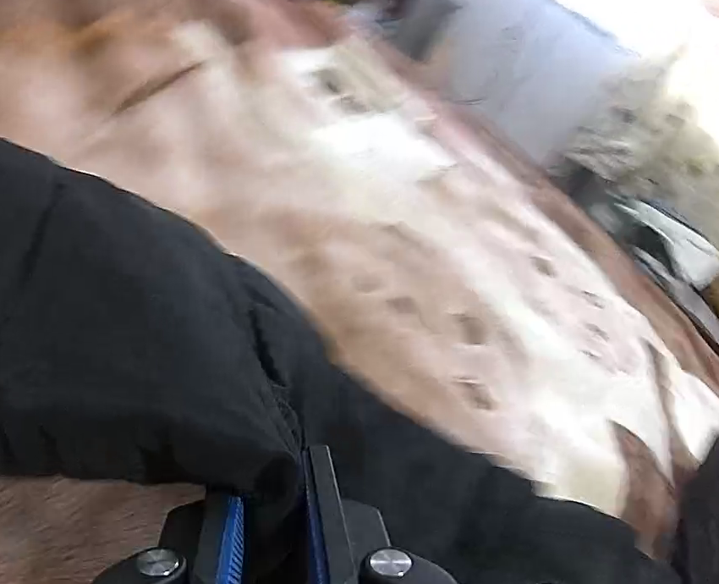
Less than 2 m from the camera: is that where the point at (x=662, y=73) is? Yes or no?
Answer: yes
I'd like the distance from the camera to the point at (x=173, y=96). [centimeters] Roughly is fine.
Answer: ~40 cm
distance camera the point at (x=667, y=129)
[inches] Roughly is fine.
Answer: ~59 in
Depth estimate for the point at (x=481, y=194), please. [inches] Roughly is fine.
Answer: ~29 in
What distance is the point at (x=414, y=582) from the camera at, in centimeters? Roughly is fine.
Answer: ~7 cm
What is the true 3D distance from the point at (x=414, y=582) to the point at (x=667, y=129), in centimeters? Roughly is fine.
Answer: ~189 cm
